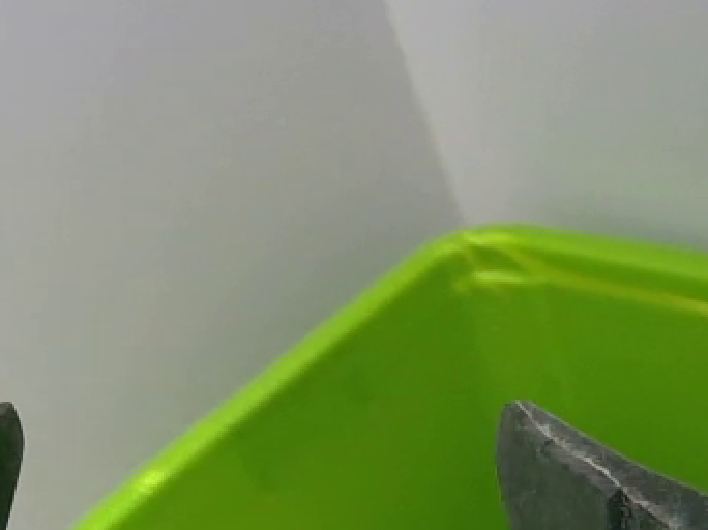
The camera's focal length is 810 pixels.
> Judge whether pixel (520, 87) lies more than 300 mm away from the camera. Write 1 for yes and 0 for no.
1
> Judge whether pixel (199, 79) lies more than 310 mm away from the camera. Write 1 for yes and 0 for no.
1
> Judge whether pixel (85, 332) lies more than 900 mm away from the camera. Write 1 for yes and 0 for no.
0
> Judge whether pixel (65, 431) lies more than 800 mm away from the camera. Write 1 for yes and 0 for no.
0
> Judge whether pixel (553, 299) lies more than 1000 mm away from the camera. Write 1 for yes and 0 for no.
0
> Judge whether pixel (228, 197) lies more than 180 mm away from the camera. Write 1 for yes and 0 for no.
1
